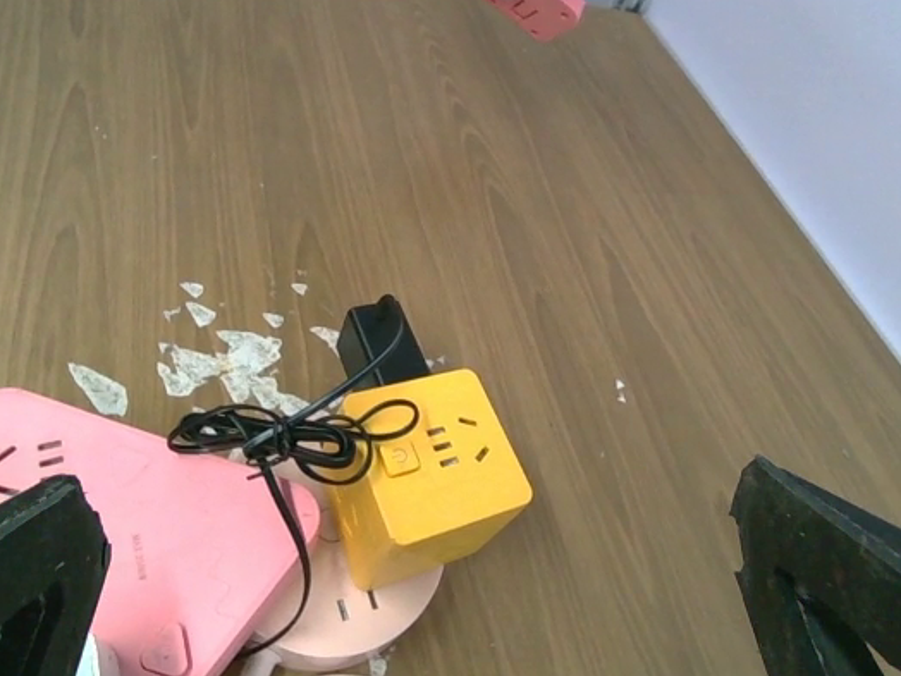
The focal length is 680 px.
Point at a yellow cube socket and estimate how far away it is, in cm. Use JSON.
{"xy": [441, 487], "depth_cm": 23.9}
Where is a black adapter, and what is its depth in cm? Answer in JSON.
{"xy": [372, 324], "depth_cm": 29.5}
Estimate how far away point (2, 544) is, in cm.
7.3
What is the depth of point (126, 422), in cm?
31.0
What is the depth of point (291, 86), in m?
0.498
